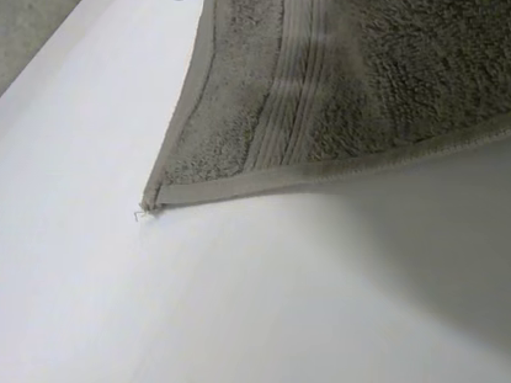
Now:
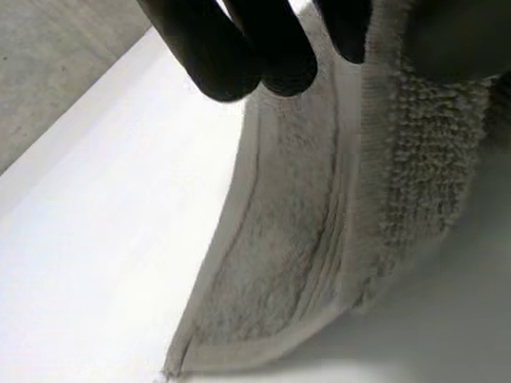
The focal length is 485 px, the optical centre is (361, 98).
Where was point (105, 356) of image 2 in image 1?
[111, 227]
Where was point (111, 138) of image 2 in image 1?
[89, 62]
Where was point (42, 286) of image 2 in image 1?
[44, 190]
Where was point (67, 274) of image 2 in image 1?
[65, 176]
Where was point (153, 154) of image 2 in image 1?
[132, 66]
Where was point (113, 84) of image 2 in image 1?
[84, 16]
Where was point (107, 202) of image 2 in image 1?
[94, 113]
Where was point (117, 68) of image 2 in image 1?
[85, 2]
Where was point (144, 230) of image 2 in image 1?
[133, 128]
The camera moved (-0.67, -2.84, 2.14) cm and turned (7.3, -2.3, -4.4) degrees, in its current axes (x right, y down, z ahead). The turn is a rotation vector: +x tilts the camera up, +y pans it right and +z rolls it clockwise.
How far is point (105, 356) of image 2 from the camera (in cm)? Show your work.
Same point in image 1: (111, 227)
Lens distortion: small
Without the rotation = (111, 227) rotated by (-7.3, 2.3, 4.4) degrees = (114, 273)
Parallax in y = 273 - 356 = -83 px
Pixels from centre = 273 - 98 = 175 px
Depth = (focal length * move down - pixels from centre * move ahead) / parallax = (485 * (-2.84) - 175 * 2.14) / (-83) = (-1377.4 - 374.5) / (-83) = -1751.9 / (-83) = 21.1 cm
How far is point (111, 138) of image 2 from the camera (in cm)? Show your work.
Same point in image 1: (89, 62)
Lens distortion: small
Without the rotation = (89, 62) rotated by (-7.3, 2.3, 4.4) degrees = (116, 104)
Parallax in y = 104 - 138 = -34 px
Pixels from centre = 104 - 98 = 6 px
Depth = (focal length * move down - pixels from centre * move ahead) / parallax = (485 * (-2.84) - 6 * 2.14) / (-34) = (-1377.4 - 12.84) / (-34) = -1390.24 / (-34) = 40.9 cm
